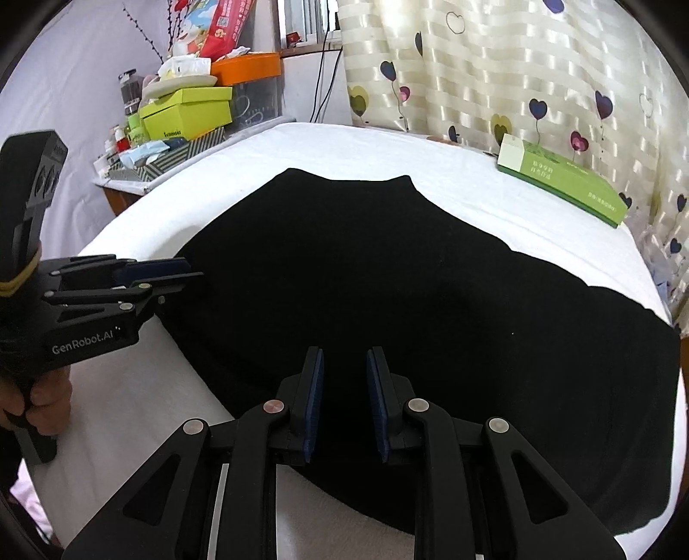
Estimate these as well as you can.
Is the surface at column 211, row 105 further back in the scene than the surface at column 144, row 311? Yes
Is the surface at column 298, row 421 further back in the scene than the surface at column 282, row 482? No
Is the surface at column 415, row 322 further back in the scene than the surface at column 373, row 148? No
